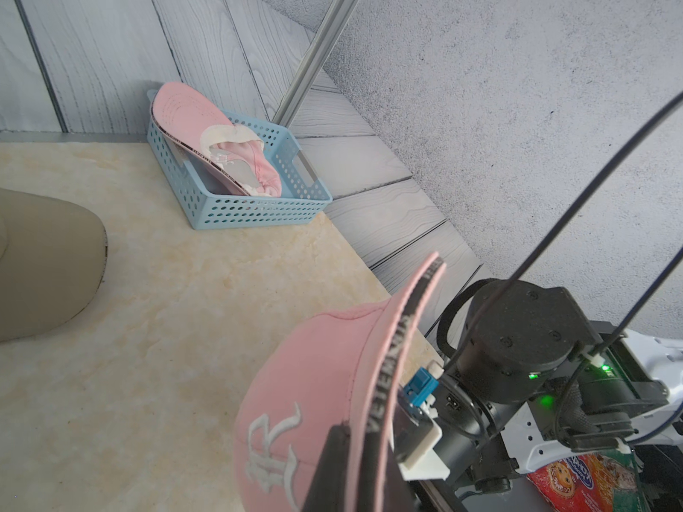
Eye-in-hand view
1. Would you say the surface at [144, 365] sits under 200 millimetres away from the camera? Reply YES or NO.
NO
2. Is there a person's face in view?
No, there isn't one.
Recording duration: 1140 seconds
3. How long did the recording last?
1140 seconds
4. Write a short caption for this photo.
Robot gripper holding a cap above a table
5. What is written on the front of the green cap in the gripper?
The cap is pink; it has a white letter design.
6. What depth would a depth sensor at the camera report for the blue basket at [257, 208]? [mm] A rough figure will do.
500 millimetres
